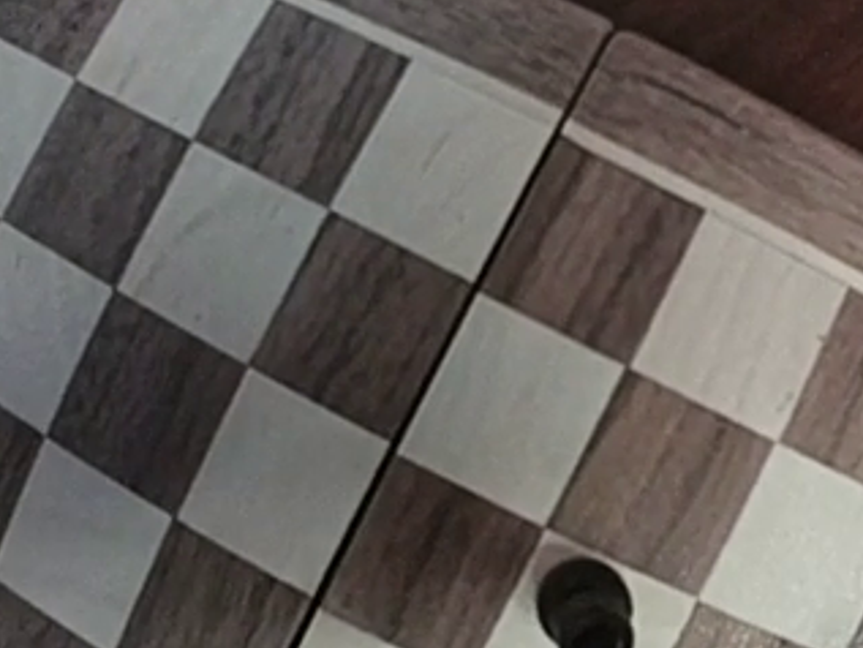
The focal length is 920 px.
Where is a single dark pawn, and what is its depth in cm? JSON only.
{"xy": [589, 613], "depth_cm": 12.7}
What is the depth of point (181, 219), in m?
0.156
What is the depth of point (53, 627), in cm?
14.6
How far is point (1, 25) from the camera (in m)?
0.160
